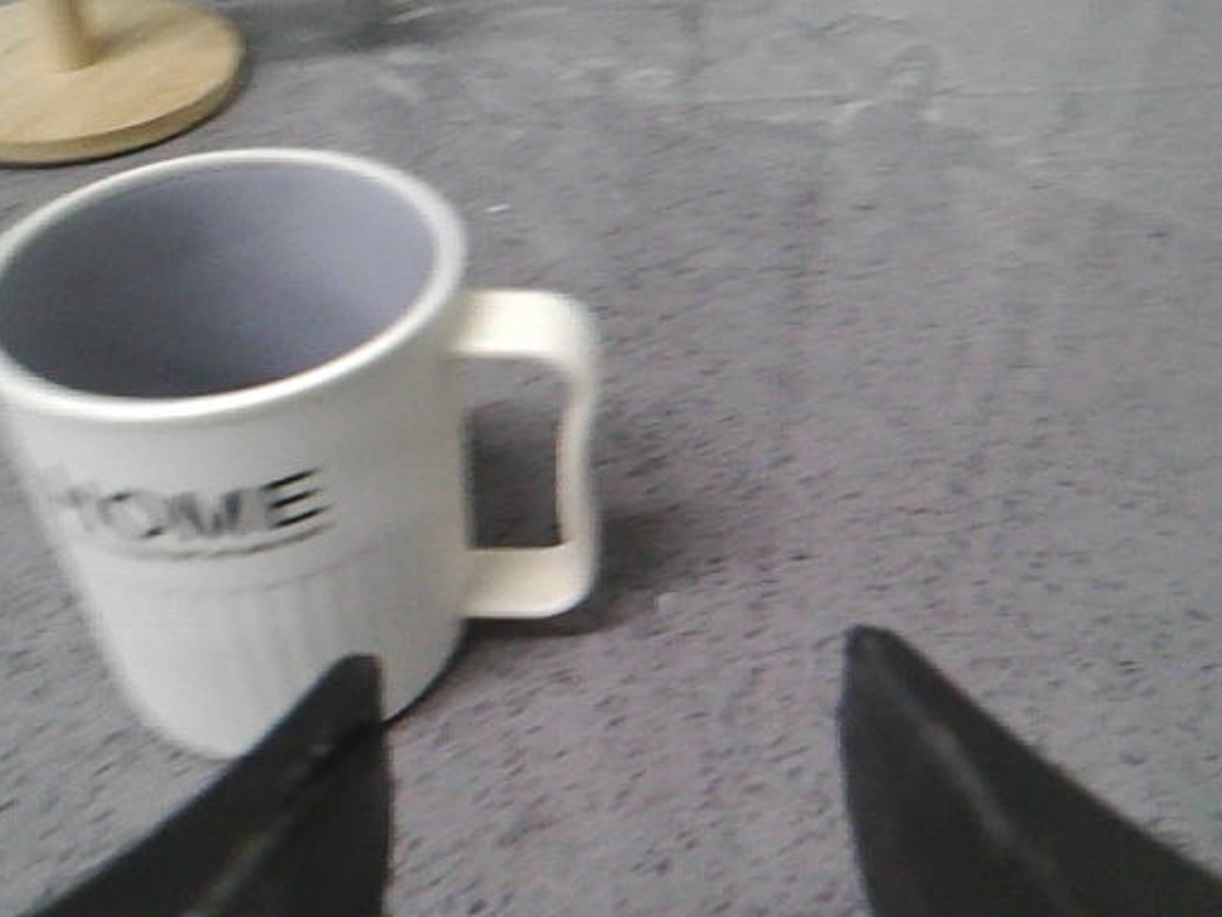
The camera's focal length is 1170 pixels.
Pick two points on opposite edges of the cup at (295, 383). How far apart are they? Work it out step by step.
True size ≈ 10.8 cm
Endpoints: (184, 159), (440, 675)
Apparent size = √((440 - 184)² + (675 - 159)²) = 576 px
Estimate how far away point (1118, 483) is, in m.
0.281
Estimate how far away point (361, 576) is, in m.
0.197
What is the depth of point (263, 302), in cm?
22.9
